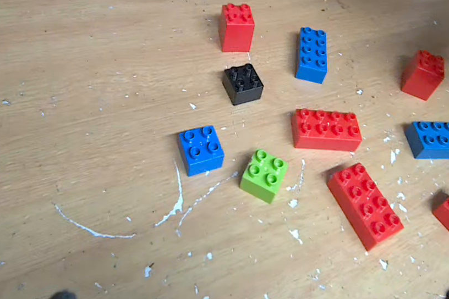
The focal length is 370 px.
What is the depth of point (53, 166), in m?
0.30
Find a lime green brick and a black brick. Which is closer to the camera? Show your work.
Lime green brick: at (264, 175), depth ≈ 31.4 cm
Black brick: at (244, 83), depth ≈ 36.7 cm
Depths: 31.4 < 36.7
Answer: lime green brick
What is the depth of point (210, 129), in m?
0.33
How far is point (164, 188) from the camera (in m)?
0.31
